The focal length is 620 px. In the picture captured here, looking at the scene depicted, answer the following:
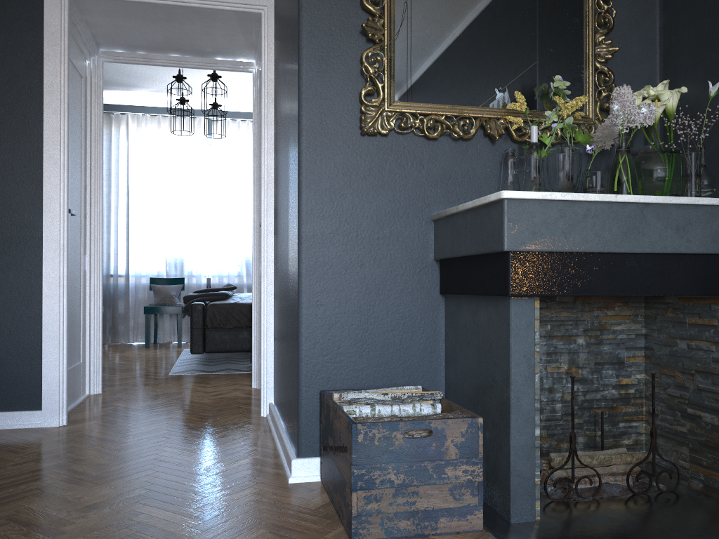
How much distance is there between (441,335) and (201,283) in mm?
5765

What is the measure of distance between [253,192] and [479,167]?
2222 millimetres

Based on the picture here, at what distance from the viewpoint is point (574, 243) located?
1.82 m

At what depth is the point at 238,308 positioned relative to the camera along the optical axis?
5128 mm

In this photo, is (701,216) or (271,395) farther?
(271,395)

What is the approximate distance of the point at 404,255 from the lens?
2.34 m

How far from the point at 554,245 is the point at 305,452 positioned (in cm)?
114

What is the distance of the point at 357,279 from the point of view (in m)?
2.30

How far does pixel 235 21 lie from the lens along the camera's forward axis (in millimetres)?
3600

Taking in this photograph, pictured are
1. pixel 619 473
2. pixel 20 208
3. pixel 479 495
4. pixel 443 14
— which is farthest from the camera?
pixel 20 208

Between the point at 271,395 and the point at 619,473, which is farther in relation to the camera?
the point at 271,395

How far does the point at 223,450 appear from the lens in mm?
2637

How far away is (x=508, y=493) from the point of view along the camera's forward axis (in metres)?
1.84

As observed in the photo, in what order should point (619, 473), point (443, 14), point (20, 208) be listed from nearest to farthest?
point (619, 473) < point (443, 14) < point (20, 208)

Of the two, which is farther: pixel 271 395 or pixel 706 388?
pixel 271 395

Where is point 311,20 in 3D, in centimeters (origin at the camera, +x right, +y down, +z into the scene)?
(-18, -95, 227)

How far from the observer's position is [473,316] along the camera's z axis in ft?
6.88

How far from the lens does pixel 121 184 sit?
7537 mm

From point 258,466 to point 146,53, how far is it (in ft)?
9.71

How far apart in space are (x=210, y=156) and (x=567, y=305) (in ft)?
21.6

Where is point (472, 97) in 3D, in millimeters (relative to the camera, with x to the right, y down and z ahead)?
(433, -697, 2379)

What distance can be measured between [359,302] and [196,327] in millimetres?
2961

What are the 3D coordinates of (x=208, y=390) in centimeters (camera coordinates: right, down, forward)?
(-101, 74, 415)
